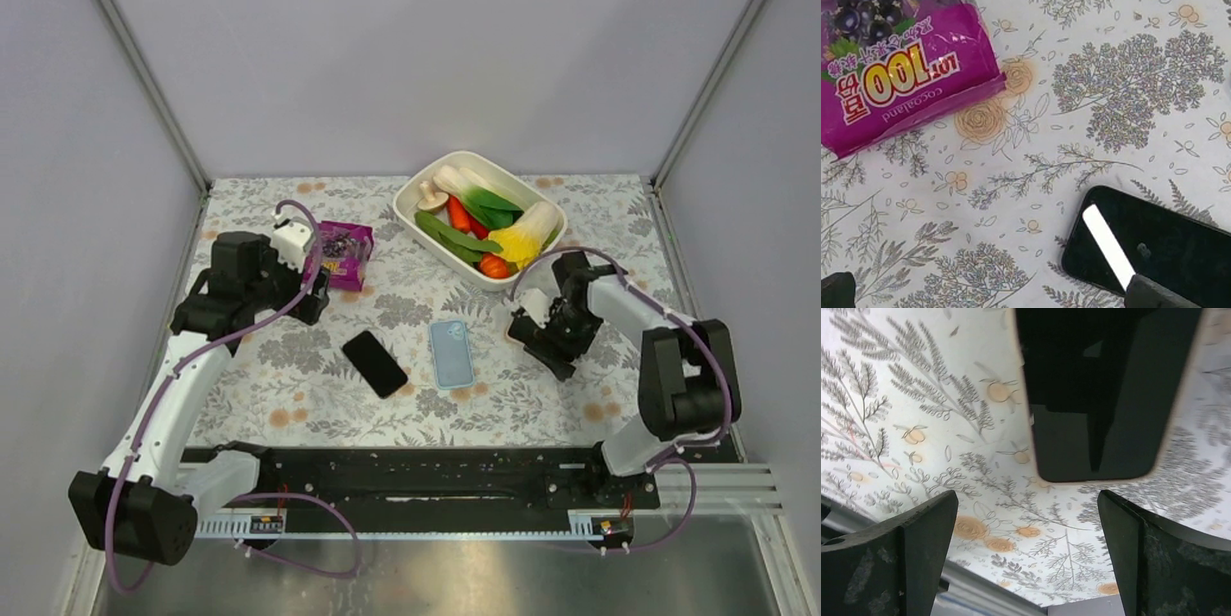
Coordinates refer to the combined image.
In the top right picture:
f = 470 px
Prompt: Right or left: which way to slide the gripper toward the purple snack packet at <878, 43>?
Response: left

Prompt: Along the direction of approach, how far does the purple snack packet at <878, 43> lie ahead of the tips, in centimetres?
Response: 19

